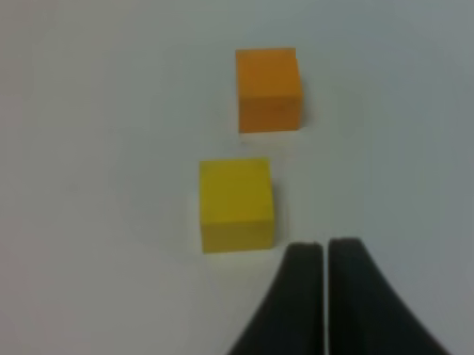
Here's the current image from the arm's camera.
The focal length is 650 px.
the orange cube at (269,89) left/right from fingers = left by 1.2 cm
sensor-to-orange cube at (269,89) distance = 40.9 cm
